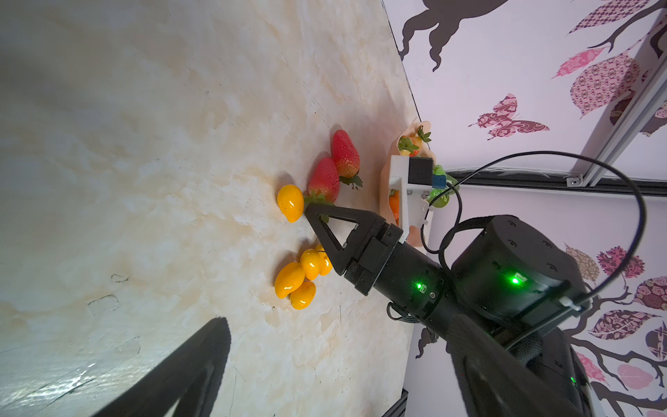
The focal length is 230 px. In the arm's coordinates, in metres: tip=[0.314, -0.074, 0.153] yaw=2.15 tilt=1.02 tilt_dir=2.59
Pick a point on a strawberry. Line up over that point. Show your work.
Strawberry: at (323, 184)
Where the gripper would land: (181, 262)
Offset right in the image ≈ 0.140 m
Offset up in the image ≈ 0.050 m
Image right, in the arm's axes = (cos(yaw), sin(yaw)) = (cos(2.15), sin(2.15)) = (-0.547, 0.837)
Image up, in the arm's axes = (-sin(yaw), cos(yaw)) = (-0.837, -0.547)
Move = offset right × image right + offset up × image up = 0.140 × (-0.547, 0.837) + 0.050 × (-0.837, -0.547) = (-0.118, 0.090) m
Goal = tip + move = (0.314, -0.074) + (-0.118, 0.090) = (0.196, 0.016) m
Distance to move = √((-0.118)² + 0.090²) = 0.148 m
Already lined up (within 0.02 m)? 0.148 ≥ 0.02, so no
